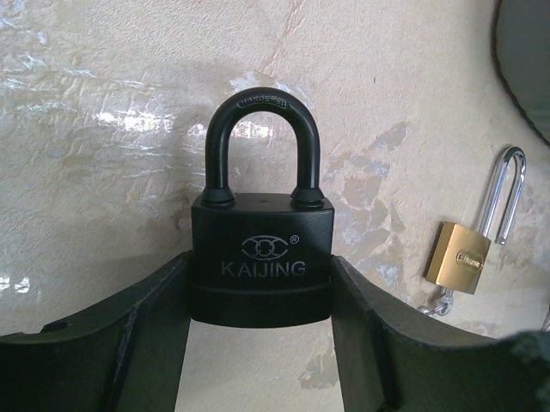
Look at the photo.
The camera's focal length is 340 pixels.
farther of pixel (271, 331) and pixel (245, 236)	Pixel (271, 331).
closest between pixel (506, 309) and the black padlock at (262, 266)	The black padlock at (262, 266).
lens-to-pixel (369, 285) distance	10.8 centimeters.
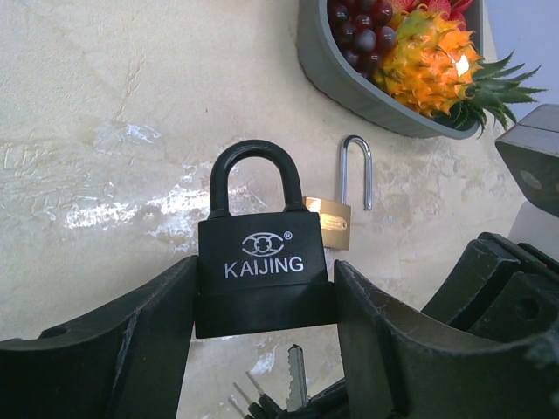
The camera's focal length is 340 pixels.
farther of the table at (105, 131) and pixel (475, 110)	Pixel (475, 110).
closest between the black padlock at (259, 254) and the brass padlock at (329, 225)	The black padlock.
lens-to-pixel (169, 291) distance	10.9 centimeters.
